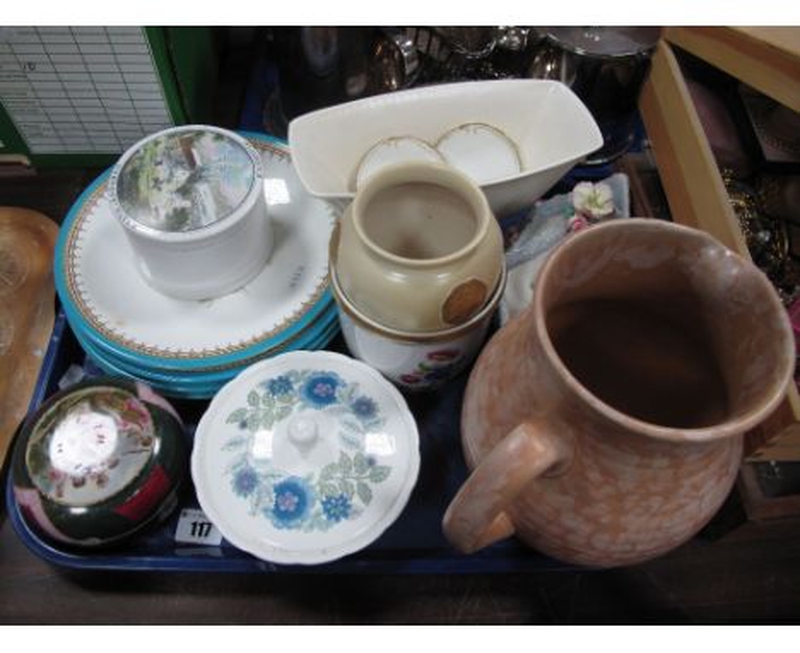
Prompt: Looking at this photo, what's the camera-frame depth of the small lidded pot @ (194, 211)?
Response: about 78.3cm

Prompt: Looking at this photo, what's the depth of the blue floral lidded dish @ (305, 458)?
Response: about 76.6cm

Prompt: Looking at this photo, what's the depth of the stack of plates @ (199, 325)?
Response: about 82.4cm

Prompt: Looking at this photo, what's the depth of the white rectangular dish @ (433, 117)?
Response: about 88.8cm

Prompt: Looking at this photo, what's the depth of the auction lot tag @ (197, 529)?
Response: about 78.2cm

